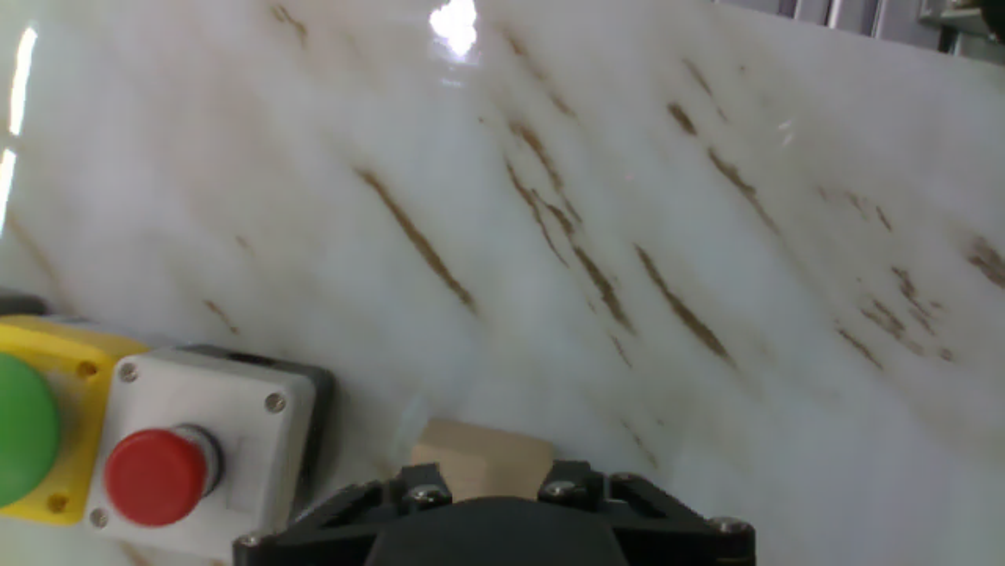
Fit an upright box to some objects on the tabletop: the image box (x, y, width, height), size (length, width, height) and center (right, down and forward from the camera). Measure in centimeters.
- grey box with red button: [86, 346, 250, 214]; [7.4, 7.2, 9.7]; [-11.8, 6.6, 29.5] cm

